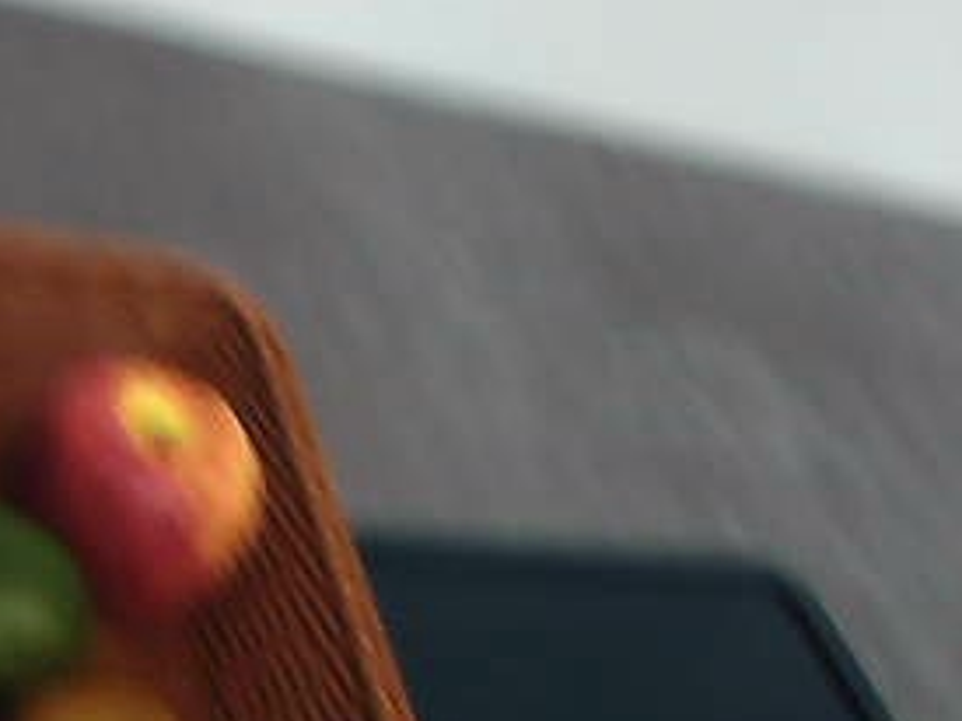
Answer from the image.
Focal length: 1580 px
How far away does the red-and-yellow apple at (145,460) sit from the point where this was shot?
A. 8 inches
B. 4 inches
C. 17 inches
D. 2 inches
C

